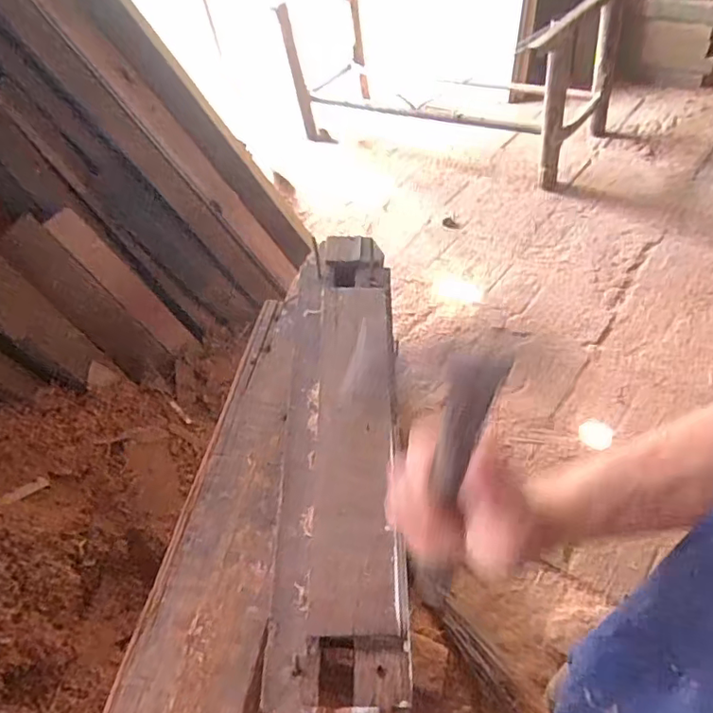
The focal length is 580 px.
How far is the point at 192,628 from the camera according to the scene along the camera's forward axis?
0.57m

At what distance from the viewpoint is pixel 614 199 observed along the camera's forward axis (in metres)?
2.03

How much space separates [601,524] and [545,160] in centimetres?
194.1

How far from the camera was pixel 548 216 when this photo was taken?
1953 millimetres

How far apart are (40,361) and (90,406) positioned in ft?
0.45

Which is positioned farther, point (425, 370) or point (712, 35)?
point (712, 35)

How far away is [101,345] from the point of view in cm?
132.3

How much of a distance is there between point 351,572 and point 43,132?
3.972 feet

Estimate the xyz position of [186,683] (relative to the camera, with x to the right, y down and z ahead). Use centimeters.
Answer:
(-15.8, 30.4, 53.6)

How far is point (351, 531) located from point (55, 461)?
77.2 cm

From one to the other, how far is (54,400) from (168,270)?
450 mm

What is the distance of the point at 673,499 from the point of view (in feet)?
1.20

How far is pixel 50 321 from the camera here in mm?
1255

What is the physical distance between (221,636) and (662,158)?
7.501 ft

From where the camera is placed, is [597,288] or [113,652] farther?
[597,288]

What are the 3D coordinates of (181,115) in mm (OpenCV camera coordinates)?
(-429, -588, 1407)

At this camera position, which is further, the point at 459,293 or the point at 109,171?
the point at 459,293

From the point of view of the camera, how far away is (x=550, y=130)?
2.02 meters

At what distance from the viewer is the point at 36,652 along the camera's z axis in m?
0.90

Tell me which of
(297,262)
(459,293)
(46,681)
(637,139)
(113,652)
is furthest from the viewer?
(637,139)

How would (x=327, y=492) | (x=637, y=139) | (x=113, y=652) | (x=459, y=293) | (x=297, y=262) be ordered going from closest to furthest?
(x=327, y=492) < (x=113, y=652) < (x=297, y=262) < (x=459, y=293) < (x=637, y=139)

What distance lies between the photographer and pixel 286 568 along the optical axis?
557mm

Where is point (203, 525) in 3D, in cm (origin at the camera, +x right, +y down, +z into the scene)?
(-17.1, 18.9, 64.3)
